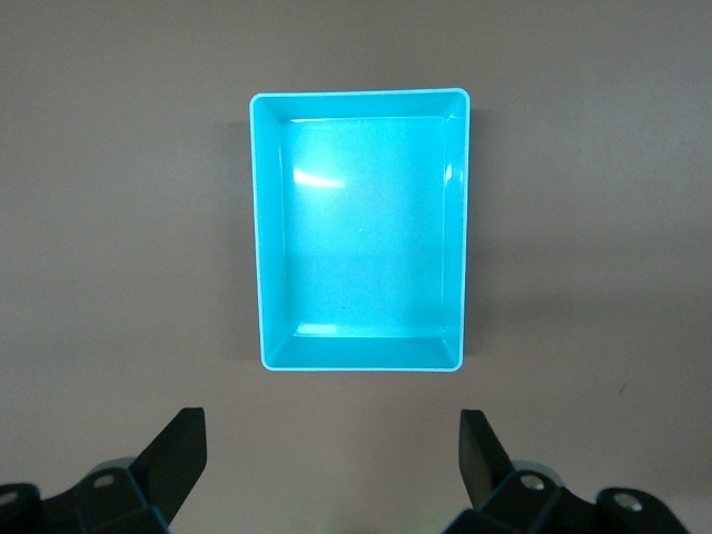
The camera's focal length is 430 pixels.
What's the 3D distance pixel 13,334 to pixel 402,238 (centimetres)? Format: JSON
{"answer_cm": 59}

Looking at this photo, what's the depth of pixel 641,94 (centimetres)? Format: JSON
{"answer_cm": 55}

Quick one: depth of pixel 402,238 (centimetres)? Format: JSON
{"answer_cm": 59}

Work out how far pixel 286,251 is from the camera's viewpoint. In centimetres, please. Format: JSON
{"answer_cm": 60}

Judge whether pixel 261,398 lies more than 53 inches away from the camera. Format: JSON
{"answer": false}

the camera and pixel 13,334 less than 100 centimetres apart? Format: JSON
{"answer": true}

